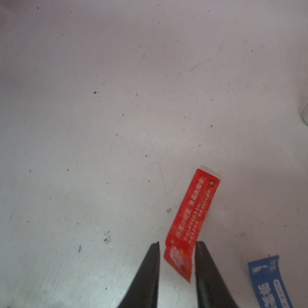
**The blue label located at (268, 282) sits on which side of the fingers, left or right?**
To bring the tool in line with the blue label located at (268, 282), nudge it right.

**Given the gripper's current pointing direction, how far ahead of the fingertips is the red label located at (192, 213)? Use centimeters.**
For the fingertips to be even with the red label located at (192, 213), the arm must advance 3.9 cm.

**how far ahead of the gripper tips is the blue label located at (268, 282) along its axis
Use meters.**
For the fingertips to be even with the blue label located at (268, 282), the arm must advance 0.008 m.

